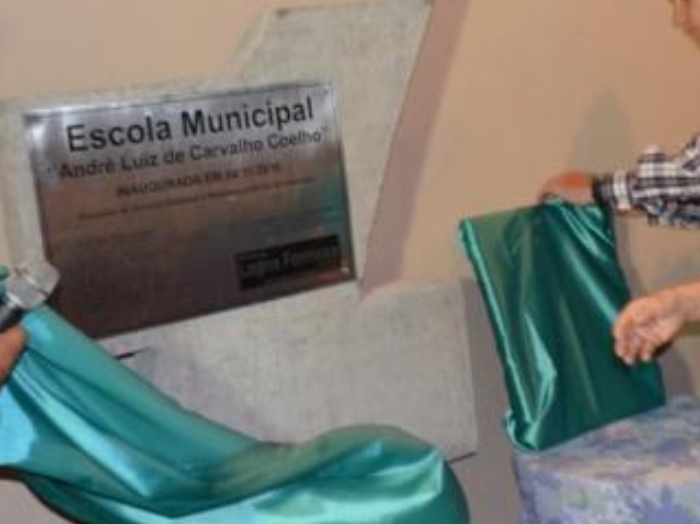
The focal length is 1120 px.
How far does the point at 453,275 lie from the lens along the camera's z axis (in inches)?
89.3

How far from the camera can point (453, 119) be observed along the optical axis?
7.35 ft

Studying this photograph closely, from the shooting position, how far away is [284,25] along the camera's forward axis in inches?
73.6

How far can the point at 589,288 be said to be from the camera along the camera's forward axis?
2.22 meters

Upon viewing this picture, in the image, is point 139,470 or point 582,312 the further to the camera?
point 582,312

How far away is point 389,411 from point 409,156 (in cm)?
50

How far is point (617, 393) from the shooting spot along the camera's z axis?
87.8 inches

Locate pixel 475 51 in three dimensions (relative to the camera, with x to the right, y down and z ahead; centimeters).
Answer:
(25, -43, 226)

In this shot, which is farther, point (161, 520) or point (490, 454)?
point (490, 454)

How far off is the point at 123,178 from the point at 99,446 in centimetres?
43

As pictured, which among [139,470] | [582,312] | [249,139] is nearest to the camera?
[139,470]

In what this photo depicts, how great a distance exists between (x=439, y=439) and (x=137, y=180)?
2.54ft

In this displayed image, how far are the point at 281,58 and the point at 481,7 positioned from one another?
1.85 feet

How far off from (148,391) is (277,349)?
0.39m

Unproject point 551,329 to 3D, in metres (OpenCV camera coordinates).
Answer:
(0.39, 0.13, 2.14)

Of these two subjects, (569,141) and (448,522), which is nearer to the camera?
(448,522)

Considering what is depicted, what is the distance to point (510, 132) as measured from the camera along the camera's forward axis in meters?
2.33

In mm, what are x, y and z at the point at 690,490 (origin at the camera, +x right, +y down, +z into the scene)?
(575, 386, 1902)

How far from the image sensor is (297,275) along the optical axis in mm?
1941

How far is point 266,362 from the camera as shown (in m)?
1.90

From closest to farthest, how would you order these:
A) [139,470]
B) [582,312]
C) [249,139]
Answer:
[139,470]
[249,139]
[582,312]

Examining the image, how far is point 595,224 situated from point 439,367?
444 mm

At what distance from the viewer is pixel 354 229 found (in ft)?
6.54
